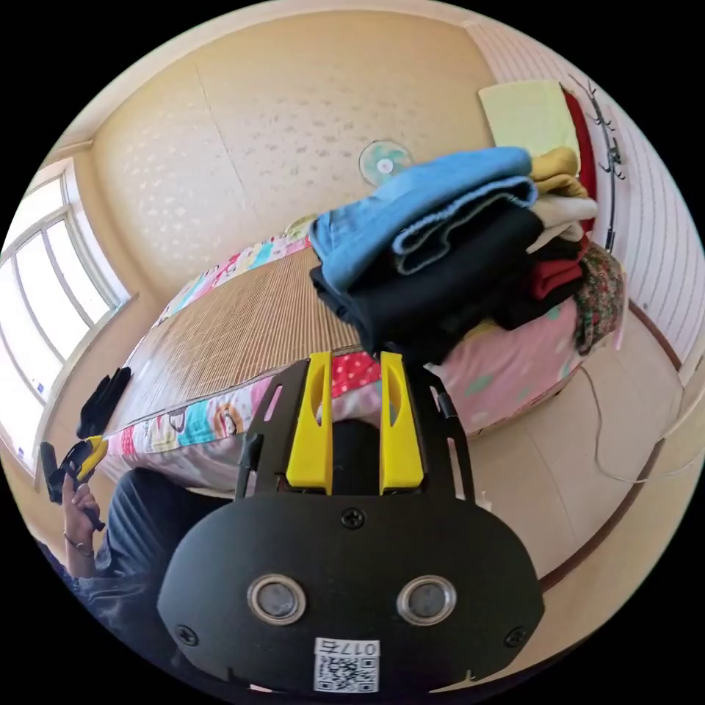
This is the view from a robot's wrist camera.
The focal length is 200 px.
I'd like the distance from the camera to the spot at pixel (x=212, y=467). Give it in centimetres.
42
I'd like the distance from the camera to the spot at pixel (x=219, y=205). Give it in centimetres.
135
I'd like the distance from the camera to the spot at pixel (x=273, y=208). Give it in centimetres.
152
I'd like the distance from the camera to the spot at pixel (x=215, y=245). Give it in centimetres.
160
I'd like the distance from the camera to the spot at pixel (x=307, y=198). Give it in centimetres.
152
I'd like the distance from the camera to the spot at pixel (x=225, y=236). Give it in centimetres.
157
